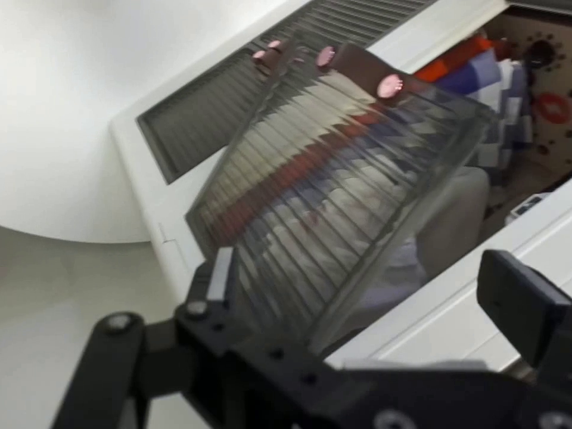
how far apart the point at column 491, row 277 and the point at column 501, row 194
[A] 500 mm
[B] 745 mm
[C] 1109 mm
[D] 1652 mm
A
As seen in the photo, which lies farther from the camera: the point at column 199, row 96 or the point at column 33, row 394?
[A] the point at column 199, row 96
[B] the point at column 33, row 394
B
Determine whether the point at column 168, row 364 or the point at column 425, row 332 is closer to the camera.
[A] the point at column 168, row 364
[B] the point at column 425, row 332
A
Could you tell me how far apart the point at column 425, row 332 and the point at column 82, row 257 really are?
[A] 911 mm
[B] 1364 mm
A
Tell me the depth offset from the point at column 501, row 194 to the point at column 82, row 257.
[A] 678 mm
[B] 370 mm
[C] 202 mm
B
